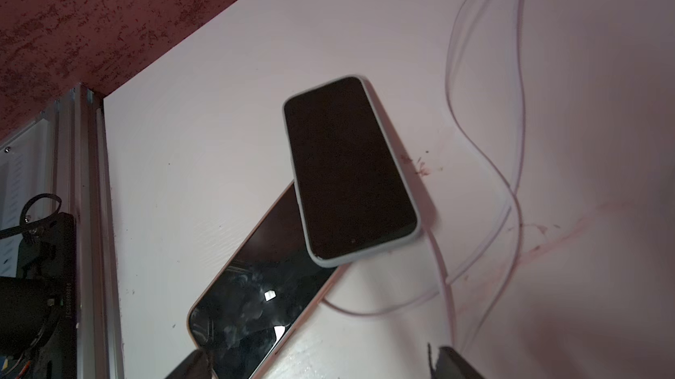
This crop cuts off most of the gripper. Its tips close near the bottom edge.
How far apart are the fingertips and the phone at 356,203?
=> 10.9 cm from the fingertips.
